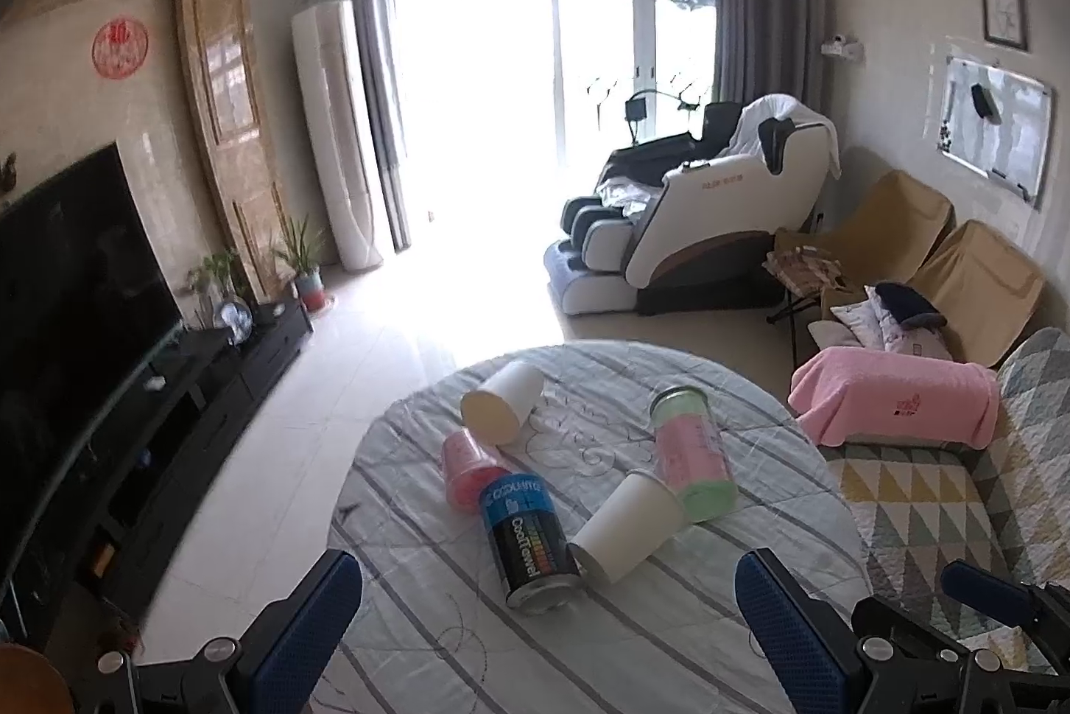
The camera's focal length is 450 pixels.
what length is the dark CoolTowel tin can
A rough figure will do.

120 millimetres

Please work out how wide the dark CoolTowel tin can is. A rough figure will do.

60 millimetres

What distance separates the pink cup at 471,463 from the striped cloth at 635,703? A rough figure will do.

255 millimetres

